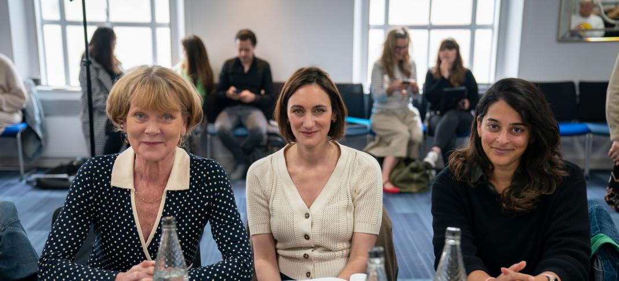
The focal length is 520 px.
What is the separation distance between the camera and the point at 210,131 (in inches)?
205

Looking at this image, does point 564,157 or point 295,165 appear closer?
point 295,165

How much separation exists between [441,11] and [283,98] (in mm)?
4403

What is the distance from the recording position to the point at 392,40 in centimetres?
487

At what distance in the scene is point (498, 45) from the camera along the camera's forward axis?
589cm

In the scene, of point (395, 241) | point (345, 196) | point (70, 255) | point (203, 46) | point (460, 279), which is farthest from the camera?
point (203, 46)

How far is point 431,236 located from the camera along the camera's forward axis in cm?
374

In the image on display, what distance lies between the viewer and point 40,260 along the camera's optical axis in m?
1.51

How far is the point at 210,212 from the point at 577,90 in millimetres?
5051

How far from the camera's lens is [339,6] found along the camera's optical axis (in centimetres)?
550

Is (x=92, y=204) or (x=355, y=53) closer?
(x=92, y=204)

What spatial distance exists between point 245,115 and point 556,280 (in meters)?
3.92

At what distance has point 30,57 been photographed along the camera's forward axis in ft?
18.5

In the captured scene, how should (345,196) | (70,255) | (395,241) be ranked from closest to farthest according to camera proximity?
1. (70,255)
2. (345,196)
3. (395,241)

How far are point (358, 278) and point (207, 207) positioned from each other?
0.58 m

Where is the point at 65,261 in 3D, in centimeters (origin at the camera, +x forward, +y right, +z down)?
(149, -69, 34)

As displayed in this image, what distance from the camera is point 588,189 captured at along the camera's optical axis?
4.88m

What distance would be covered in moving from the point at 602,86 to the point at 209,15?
4.10 m

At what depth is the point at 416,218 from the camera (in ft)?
13.6

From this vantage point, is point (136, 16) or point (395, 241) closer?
point (395, 241)

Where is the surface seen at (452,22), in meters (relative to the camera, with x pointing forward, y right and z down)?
(5.93, 1.62, -1.33)

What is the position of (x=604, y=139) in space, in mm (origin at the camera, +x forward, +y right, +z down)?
(5605, 3151, -12)

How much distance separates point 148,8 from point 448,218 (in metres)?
4.92
